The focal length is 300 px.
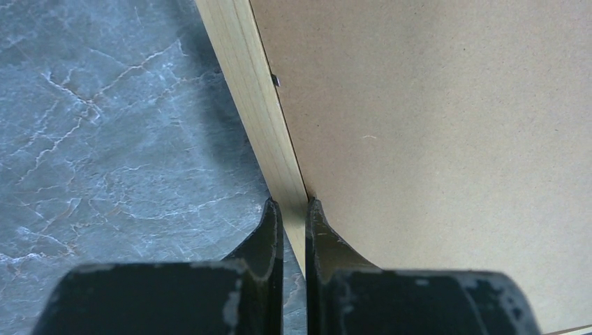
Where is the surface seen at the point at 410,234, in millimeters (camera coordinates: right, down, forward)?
(65, 39, 180)

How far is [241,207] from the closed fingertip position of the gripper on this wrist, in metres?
0.031

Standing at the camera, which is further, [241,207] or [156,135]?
[241,207]

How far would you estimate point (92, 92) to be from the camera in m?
0.114

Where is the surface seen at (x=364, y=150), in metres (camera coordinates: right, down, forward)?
(0.029, -0.009, 0.141)

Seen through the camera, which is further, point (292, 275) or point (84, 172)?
point (84, 172)

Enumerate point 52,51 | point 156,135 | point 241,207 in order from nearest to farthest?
point 52,51 → point 156,135 → point 241,207

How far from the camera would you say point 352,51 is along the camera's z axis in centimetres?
11.5

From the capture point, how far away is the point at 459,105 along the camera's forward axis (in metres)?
0.133

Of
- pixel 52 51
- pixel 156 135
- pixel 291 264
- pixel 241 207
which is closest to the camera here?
pixel 291 264

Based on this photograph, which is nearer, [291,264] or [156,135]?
[291,264]

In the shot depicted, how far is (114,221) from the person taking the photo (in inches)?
5.99

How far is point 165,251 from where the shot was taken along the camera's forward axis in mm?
170

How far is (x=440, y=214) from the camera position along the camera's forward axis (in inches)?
6.79

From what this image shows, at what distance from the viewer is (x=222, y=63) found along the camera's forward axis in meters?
0.104

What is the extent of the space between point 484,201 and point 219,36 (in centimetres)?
16.1

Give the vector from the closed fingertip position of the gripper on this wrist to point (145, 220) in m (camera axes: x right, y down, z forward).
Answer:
(-0.078, 0.009, 0.006)

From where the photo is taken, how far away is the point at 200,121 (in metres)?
0.127

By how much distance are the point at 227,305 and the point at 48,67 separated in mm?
123

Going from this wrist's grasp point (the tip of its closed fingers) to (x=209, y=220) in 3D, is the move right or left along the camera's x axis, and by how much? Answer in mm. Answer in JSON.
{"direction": "left", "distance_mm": 47}

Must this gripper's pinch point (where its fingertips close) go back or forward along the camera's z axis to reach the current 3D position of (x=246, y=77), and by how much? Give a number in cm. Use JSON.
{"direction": "back", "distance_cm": 4.1}

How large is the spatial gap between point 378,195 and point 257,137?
0.074m

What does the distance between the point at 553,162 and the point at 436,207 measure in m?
0.064

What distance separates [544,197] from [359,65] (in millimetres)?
144

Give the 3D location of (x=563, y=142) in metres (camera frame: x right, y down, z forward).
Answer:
(0.133, -0.013, 0.152)

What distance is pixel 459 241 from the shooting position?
7.45 inches
